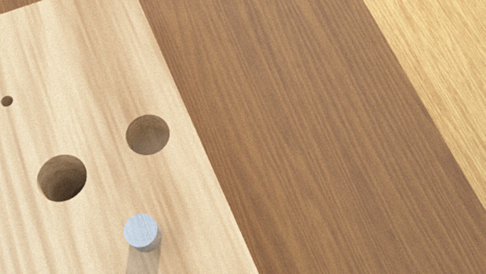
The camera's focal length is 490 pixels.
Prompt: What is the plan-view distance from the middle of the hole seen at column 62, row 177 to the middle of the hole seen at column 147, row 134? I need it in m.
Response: 0.044

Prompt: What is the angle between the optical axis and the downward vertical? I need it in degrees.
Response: 22

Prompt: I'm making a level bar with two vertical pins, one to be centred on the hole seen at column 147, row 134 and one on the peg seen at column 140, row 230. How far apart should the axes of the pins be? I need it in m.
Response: 0.049

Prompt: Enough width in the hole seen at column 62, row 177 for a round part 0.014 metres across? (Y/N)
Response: Y.

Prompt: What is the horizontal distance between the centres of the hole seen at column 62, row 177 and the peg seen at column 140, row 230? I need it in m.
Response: 0.049

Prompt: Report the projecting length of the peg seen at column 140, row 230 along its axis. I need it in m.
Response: 0.014

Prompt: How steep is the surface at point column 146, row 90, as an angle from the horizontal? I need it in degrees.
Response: 0

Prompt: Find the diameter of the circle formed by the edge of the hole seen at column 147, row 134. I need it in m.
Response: 0.021

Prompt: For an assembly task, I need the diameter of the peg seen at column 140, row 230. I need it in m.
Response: 0.014

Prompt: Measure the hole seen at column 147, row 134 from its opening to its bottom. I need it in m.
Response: 0.017

